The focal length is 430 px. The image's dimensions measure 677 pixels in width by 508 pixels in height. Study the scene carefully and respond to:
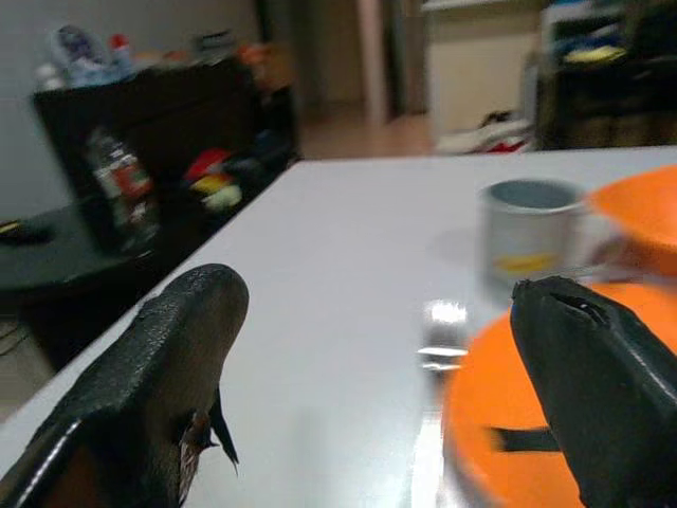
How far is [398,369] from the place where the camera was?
30.6 cm

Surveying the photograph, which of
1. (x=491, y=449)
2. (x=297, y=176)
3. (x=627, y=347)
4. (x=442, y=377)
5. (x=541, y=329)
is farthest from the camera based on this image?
(x=297, y=176)

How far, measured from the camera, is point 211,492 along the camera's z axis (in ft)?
0.80

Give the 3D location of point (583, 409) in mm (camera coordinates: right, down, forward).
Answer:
(41, 27, 74)

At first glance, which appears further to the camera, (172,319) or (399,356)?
(399,356)

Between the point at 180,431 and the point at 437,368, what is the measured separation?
0.26m

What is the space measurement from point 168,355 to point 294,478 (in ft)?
0.70

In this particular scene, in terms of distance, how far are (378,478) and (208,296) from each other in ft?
0.65

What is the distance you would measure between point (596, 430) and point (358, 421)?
0.22 metres

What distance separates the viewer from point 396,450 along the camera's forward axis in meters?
0.25

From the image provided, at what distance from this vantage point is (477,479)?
0.20m

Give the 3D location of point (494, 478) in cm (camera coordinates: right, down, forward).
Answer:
(7.1, 10.6, 20.1)

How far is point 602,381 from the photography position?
0.07 meters

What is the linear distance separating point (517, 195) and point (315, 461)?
27.4 cm

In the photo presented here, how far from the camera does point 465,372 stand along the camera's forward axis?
0.853 feet

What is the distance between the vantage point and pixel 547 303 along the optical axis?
3.37 inches

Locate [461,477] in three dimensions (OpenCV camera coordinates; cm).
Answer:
(6.3, 11.9, 22.8)

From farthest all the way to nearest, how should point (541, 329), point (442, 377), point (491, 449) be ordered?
1. point (442, 377)
2. point (491, 449)
3. point (541, 329)

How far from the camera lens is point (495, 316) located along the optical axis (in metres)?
0.34

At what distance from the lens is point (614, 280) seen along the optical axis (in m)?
0.36

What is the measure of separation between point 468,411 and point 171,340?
0.691 ft

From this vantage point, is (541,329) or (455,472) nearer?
(541,329)
